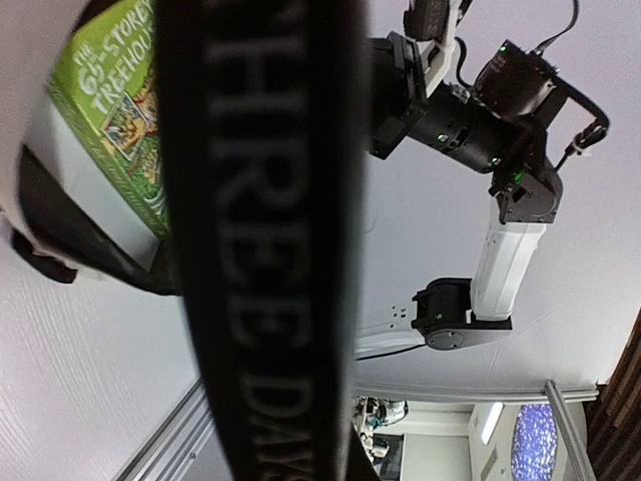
* **further back: pixel [130, 309] or pixel [432, 106]:** Pixel [130, 309].
* **further back: pixel [477, 185] or pixel [416, 113]:** Pixel [477, 185].
* **further back: pixel [424, 322] or pixel [31, 322]:** Pixel [424, 322].
* **distance from camera to pixel [456, 420]:** 5309 mm.
